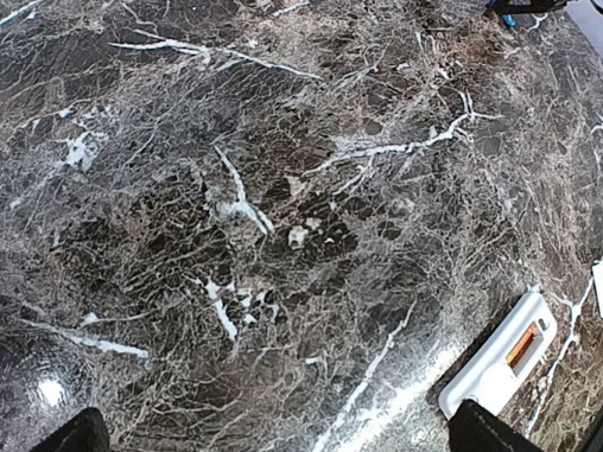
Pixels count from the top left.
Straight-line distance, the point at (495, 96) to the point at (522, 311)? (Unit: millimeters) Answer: 216 mm
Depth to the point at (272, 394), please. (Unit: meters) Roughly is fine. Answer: 0.24 m
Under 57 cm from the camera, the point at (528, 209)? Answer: yes
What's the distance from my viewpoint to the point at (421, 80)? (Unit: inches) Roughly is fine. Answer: 14 in
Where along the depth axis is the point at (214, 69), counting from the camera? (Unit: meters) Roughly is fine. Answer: 0.29 m
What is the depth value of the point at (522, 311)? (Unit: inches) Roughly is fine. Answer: 11 in
